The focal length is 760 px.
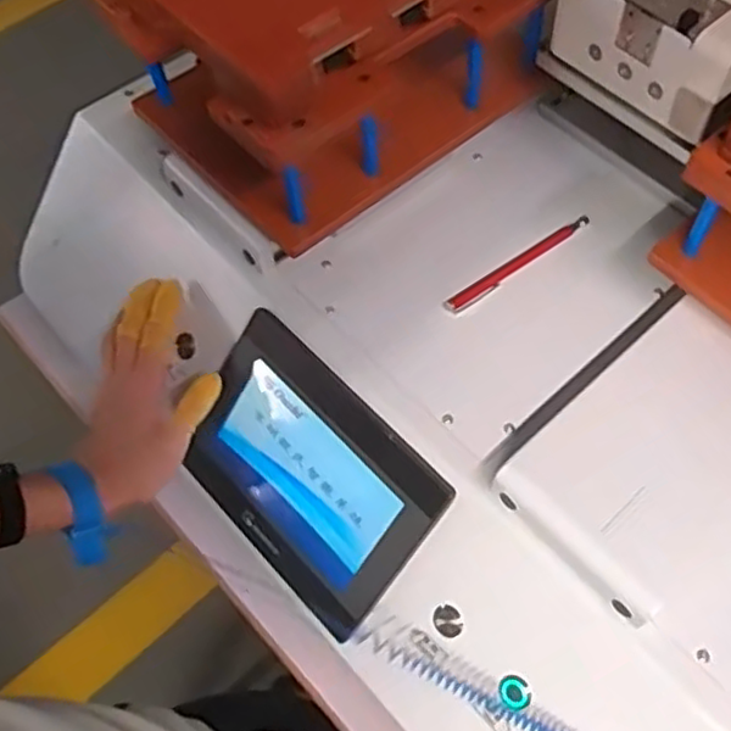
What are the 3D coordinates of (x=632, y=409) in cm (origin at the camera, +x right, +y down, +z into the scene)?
(17.0, 2.8, 46.7)

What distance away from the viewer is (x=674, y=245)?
0.50m

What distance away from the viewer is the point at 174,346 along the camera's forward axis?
0.61m

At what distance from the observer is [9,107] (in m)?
1.80

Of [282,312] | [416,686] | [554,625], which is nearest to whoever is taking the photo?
[554,625]

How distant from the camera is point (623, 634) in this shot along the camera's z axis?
43.9 cm

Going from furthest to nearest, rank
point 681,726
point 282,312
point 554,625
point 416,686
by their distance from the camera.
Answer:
point 282,312
point 416,686
point 554,625
point 681,726

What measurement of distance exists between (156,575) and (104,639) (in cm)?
11.1

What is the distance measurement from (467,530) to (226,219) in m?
0.28

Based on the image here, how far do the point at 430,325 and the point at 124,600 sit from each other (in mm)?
828

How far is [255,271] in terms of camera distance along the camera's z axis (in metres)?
0.58

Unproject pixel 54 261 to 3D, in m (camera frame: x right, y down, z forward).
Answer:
(-0.269, -0.090, 0.706)

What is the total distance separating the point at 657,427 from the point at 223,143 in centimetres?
37.5

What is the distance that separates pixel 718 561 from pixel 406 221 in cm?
32.7

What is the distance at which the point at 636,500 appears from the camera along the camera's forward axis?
440 mm

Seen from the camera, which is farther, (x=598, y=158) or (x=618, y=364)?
(x=598, y=158)

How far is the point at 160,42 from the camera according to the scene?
501mm

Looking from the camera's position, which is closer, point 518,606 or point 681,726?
point 681,726

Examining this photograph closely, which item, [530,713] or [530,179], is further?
[530,179]

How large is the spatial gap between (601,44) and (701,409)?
0.805 ft

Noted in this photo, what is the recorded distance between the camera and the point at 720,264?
0.50 m

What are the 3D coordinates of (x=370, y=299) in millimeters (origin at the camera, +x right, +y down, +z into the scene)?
(6, -48, 558)

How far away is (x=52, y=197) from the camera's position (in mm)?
689
